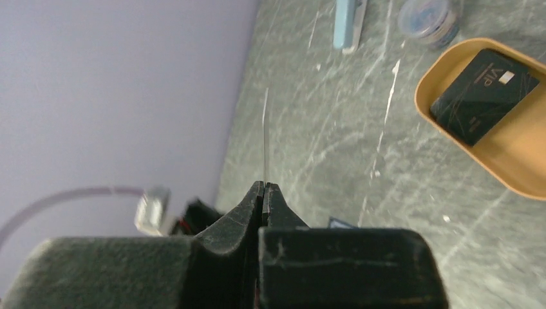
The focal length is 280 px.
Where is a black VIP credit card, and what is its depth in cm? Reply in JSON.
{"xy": [494, 83], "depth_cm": 29.6}
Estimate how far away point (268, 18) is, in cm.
76.3
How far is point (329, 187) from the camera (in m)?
0.50
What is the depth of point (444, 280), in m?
0.33
